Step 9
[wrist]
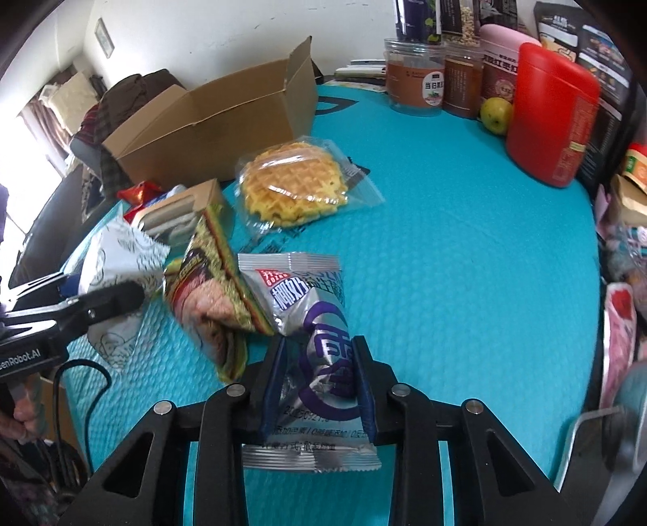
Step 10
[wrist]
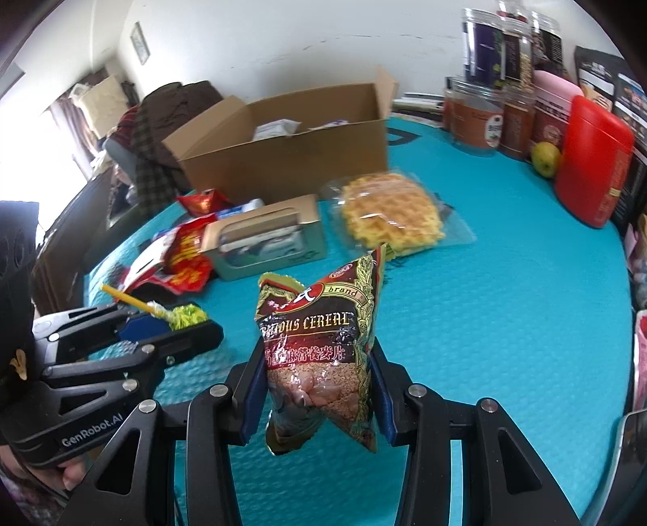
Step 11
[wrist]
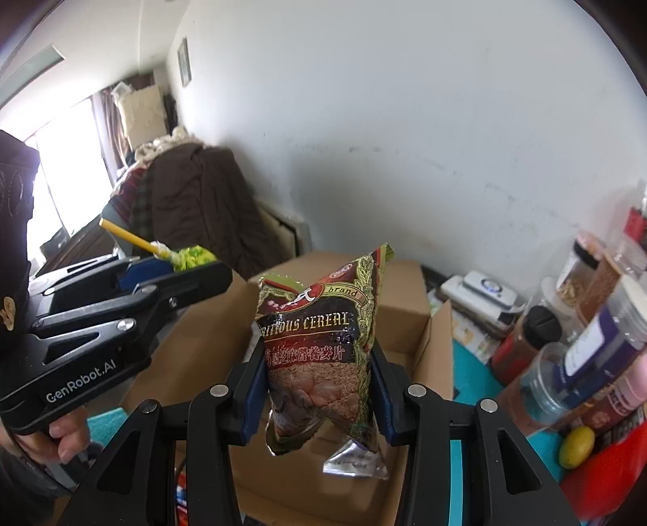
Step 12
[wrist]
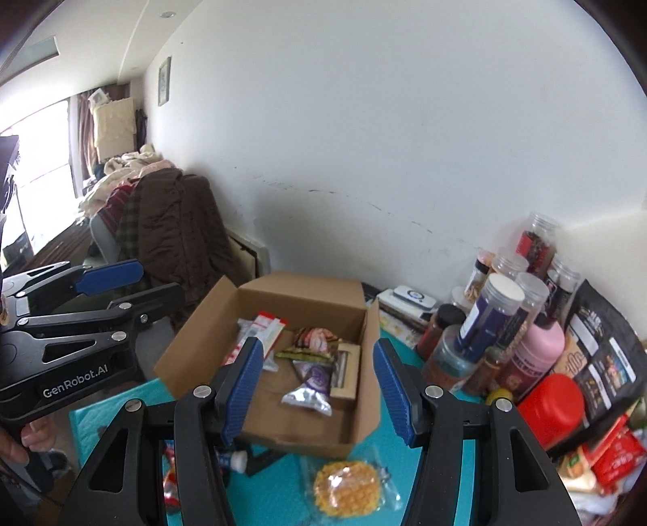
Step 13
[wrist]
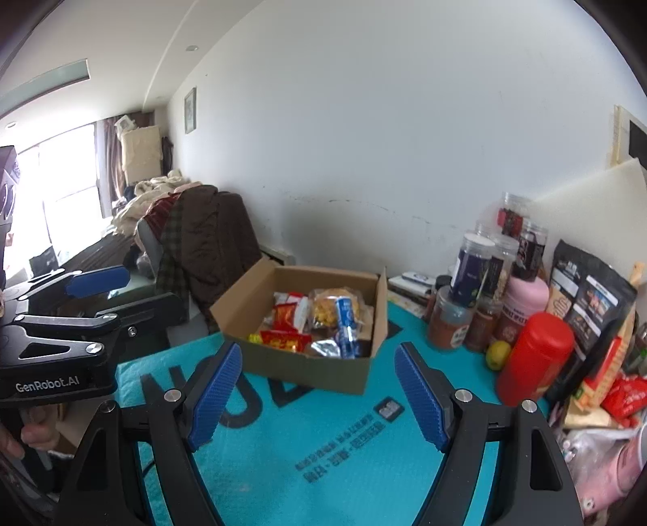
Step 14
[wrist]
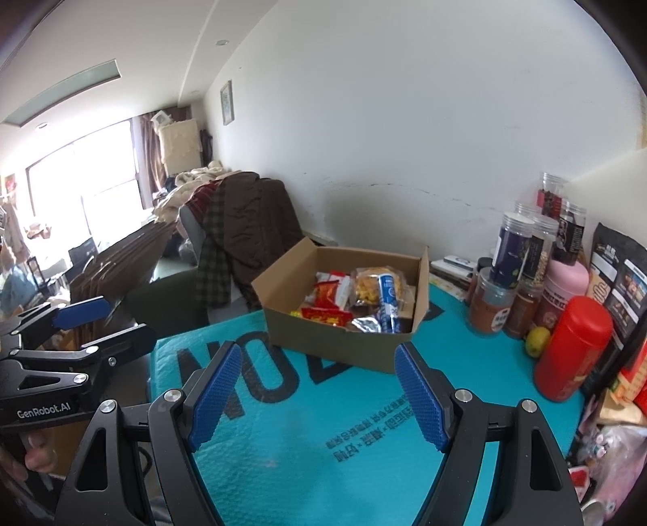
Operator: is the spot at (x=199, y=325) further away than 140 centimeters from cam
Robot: no
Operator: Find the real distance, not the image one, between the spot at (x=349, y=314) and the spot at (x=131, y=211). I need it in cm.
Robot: about 372.3 centimeters
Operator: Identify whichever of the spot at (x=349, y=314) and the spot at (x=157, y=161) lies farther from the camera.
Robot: the spot at (x=157, y=161)
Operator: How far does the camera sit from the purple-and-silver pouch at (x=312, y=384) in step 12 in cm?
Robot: about 31.5 centimeters
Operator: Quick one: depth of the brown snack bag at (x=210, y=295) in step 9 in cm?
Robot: about 11.9 centimeters
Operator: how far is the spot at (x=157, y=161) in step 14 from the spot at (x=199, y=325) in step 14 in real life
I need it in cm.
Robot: about 257.6 centimeters
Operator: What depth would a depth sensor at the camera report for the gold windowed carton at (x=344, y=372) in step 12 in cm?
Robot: about 34.7 centimeters
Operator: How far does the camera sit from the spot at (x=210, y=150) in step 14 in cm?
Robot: about 246.0 centimeters
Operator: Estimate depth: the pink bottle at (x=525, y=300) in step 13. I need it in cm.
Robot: about 33.4 centimeters
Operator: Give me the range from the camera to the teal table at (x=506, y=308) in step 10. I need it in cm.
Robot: about 14.8 centimeters
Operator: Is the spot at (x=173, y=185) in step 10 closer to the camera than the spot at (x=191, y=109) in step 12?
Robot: yes
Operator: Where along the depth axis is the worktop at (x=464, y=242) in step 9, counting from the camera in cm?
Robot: about 16.3 centimeters
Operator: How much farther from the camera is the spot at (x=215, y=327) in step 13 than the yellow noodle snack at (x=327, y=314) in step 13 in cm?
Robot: about 41.7 centimeters
